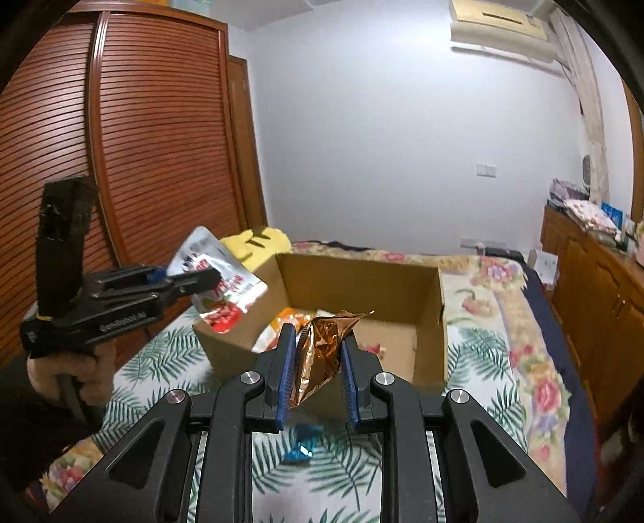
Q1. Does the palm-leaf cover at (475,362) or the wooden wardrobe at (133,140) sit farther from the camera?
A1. wooden wardrobe

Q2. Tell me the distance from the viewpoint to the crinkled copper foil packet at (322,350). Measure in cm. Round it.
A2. 10

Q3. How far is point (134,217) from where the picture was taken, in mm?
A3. 692

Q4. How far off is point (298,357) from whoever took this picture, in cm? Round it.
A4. 10

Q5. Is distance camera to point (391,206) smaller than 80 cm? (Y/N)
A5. N

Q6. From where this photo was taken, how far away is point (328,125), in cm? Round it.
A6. 177

